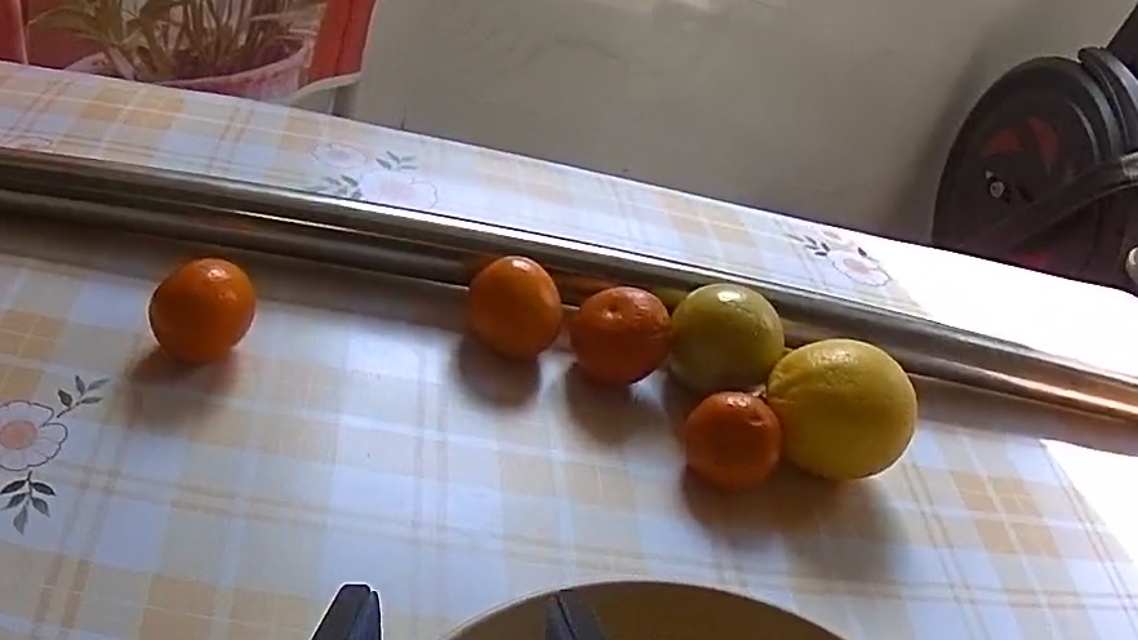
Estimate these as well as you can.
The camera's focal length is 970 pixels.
**Suppose a bug flipped the camera feed horizontally. Would the green fruit at pixel (721, 332) then show up to the left or right of the tangerine at pixel (205, 303)?**
Left.

**For the tangerine at pixel (205, 303) to have a smaller x coordinate than the green fruit at pixel (721, 332), which way must the x-axis increase across the image: left or right?**
Right.

**If y grows downward from the top of the photo, does the metal pole at pixel (378, 239) have a bigger y than the big lemon at pixel (844, 401)?**
No.

**Reading the picture as a north-up map, is the metal pole at pixel (378, 239) further north than the big lemon at pixel (844, 401)?**
Yes.

